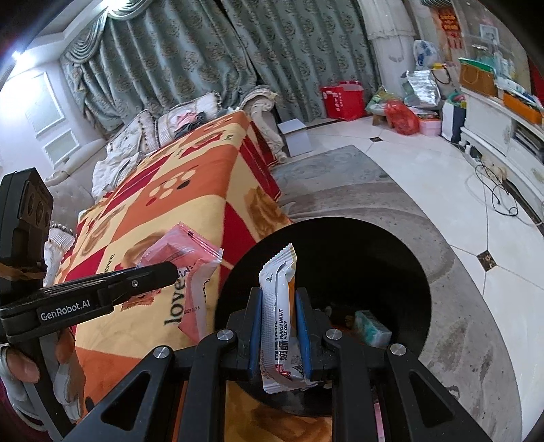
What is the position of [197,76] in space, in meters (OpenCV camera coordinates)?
(-0.668, -1.436, 1.312)

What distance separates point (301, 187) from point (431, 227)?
2.314 ft

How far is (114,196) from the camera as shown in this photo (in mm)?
766

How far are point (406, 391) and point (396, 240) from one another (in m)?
0.17

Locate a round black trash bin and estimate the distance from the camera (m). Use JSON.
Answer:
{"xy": [401, 258], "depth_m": 0.182}

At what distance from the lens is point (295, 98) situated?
1683mm

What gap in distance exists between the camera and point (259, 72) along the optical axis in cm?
142.2

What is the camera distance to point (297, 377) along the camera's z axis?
3.36 inches

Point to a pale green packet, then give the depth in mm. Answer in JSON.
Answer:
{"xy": [372, 328], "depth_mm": 249}

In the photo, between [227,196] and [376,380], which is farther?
[227,196]

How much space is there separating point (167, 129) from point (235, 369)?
1.91 meters

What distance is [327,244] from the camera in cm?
24.6

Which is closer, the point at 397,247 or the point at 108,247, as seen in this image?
the point at 397,247

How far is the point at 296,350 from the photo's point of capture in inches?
3.68

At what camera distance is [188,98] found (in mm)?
1437

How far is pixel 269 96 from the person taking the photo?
105.0cm

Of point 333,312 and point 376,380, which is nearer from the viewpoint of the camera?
point 376,380

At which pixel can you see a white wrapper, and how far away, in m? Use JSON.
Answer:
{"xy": [277, 306], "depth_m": 0.107}

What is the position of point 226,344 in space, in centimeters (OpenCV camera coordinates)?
(-1.8, 4.0, 7.3)

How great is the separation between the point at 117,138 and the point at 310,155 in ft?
6.57
